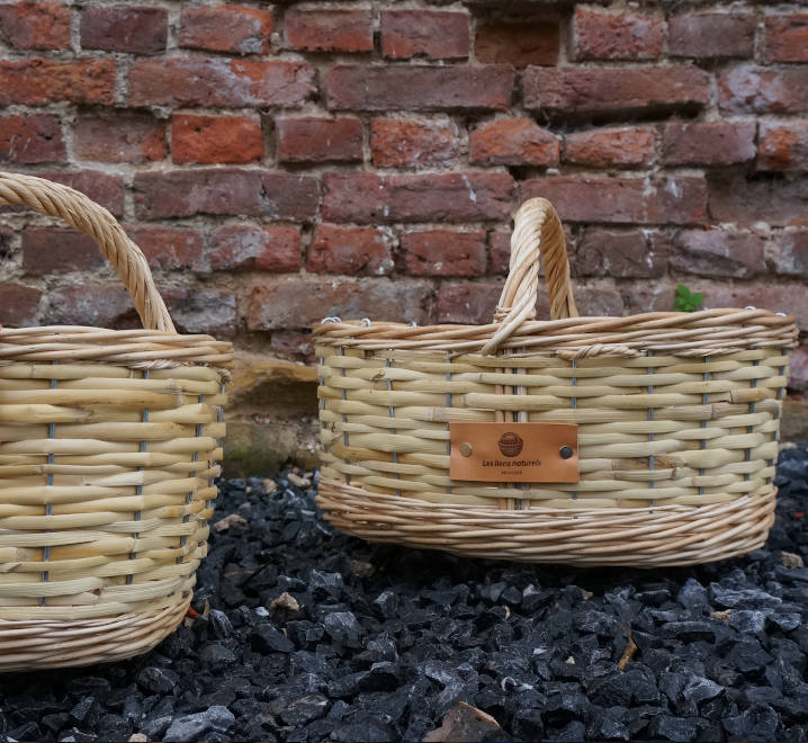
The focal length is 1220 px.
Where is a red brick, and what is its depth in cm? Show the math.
Position in the image: (418, 197)
Endpoints: (323, 199), (510, 197)
Apparent span = √((510 − 323)² + (199 − 197)²) = 187 px
Real span ≈ 20.9 cm
Distance from the camera = focal length × real span ÷ apparent span = 1220 × 20.9 ÷ 187 = 136.4 cm
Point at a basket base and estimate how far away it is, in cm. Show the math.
Position in the image: (557, 530)
Endpoints: (328, 520), (766, 534)
Apparent span = √((766 − 328)² + (534 − 520)²) = 438 px
Real span ≈ 36.9 cm
Distance from the camera = focal length × real span ÷ apparent span = 1220 × 36.9 ÷ 438 = 102.8 cm
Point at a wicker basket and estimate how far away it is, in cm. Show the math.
Position in the image: (564, 372)
Endpoints: (321, 422), (777, 429)
Apparent span = √((777 − 321)² + (429 − 422)²) = 456 px
Real span ≈ 38.2 cm
Distance from the camera = focal length × real span ÷ apparent span = 1220 × 38.2 ÷ 456 = 102.2 cm
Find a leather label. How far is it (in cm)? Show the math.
Position in the image: (514, 453)
Endpoints: (451, 450), (577, 454)
Apparent span = √((577 − 451)² + (454 − 450)²) = 126 px
Real span ≈ 10.4 cm
Distance from the camera = focal length × real span ÷ apparent span = 1220 × 10.4 ÷ 126 = 100.7 cm
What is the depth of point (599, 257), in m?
1.380
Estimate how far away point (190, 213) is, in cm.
135.5
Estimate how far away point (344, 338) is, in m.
1.061
